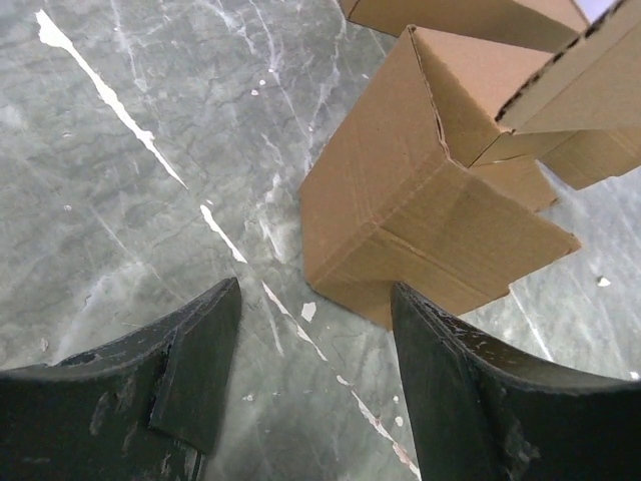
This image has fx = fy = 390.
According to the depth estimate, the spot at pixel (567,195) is 13.1 inches from the camera.
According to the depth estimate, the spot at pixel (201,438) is 4.1 inches from the camera.
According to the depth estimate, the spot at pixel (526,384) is 2.4 inches from the camera.
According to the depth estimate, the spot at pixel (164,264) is 5.8 inches from the camera.
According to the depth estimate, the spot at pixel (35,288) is 4.9 inches from the camera.
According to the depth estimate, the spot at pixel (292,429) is 5.6 inches from the camera.
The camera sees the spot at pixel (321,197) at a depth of 6.5 inches.
